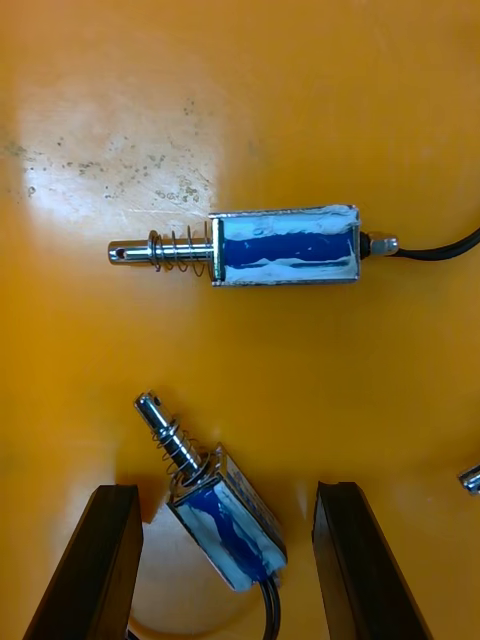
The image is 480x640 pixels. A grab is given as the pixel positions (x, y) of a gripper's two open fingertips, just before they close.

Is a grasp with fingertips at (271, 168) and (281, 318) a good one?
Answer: Yes

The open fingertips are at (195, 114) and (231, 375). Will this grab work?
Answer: Yes

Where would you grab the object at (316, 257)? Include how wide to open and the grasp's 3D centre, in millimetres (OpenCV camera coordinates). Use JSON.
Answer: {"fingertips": [[243, 160], [254, 329]], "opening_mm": 39, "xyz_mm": [4, -14, 90]}

